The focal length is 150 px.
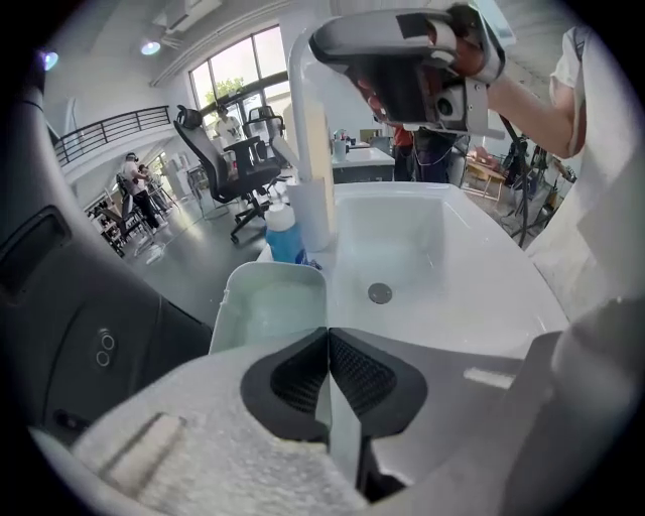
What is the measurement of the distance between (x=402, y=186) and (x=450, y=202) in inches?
5.50

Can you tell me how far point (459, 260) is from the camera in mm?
272

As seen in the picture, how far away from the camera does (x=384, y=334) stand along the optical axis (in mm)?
276

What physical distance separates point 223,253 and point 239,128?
7.835 feet

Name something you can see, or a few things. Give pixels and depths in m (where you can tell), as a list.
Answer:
- clear tub [264,301]
- sink [433,252]: 0.361 m

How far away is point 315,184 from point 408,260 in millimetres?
334

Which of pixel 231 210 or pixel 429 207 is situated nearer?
pixel 429 207

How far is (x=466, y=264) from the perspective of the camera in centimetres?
25.1

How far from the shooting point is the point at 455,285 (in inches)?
10.81

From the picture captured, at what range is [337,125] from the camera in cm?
306.3

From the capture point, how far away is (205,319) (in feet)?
2.407

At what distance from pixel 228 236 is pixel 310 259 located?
147.3 centimetres

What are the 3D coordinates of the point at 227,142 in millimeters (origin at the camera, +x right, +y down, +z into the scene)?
(-1687, -1926, 2017)

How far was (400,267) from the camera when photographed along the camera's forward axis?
380 mm

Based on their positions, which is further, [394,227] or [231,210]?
[231,210]

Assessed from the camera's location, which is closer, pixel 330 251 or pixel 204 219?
pixel 330 251

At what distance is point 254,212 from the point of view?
1273 mm

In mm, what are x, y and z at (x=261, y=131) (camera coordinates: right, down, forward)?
(-891, -1725, 1714)
